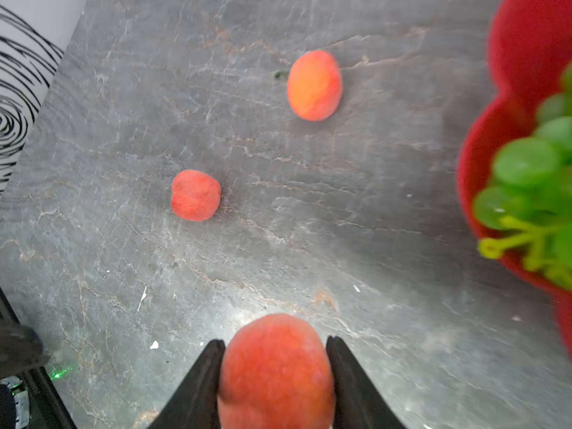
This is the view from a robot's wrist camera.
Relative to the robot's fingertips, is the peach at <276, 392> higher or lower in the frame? lower
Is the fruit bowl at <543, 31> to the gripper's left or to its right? right
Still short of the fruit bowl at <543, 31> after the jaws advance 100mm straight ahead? no
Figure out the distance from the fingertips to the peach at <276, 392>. 25mm
